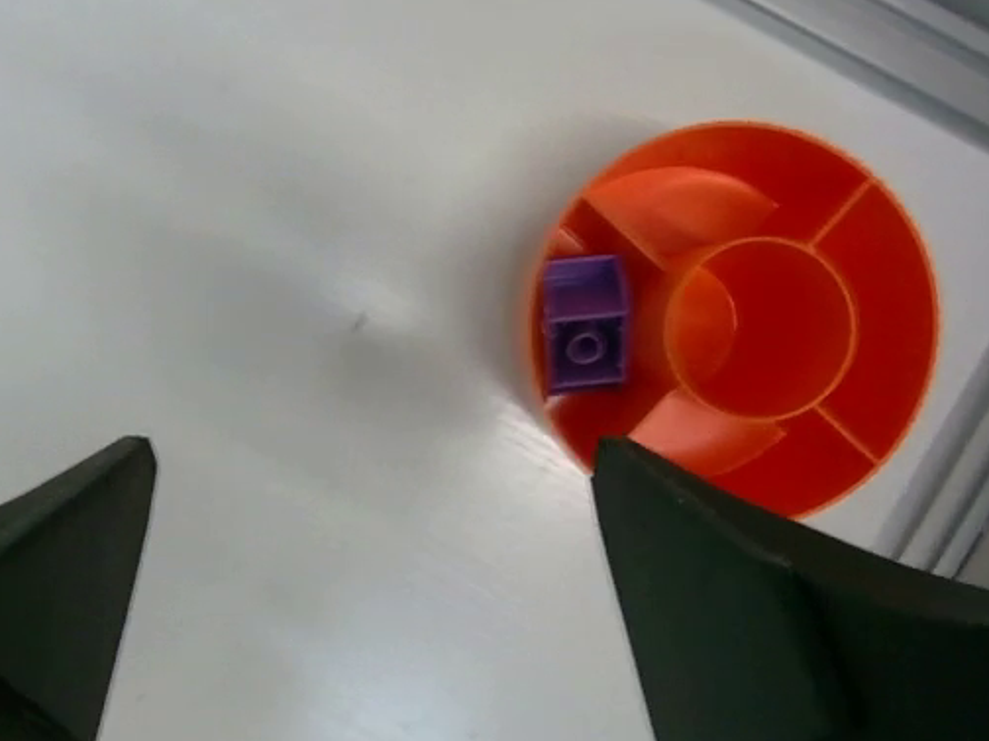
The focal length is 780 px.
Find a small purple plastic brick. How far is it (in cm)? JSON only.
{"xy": [581, 289], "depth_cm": 29.6}
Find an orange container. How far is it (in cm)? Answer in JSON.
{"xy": [778, 273], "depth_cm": 27.8}
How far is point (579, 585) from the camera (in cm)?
37.5
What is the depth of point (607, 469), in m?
0.14
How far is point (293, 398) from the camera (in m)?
0.38
